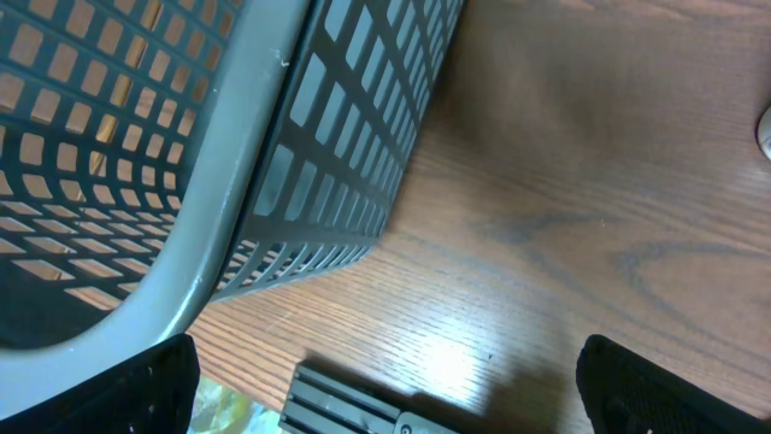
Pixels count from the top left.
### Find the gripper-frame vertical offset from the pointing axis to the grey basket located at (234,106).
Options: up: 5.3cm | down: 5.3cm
up: 5.3cm

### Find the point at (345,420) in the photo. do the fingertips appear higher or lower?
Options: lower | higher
higher

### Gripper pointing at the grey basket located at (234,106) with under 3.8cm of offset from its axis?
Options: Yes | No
No

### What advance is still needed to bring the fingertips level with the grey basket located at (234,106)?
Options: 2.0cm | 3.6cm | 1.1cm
3.6cm

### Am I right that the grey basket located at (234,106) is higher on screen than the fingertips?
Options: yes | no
yes

